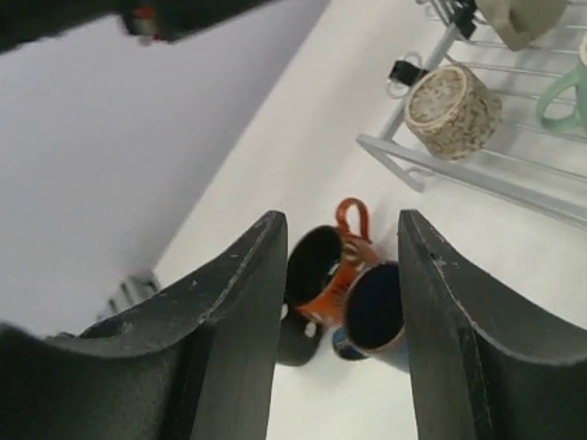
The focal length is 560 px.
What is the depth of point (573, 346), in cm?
6.5
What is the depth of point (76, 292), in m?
0.82
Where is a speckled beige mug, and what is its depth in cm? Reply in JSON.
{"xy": [450, 109], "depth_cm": 41.5}
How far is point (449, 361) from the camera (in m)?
0.07
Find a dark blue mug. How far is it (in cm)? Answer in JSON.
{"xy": [373, 332], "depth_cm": 38.8}
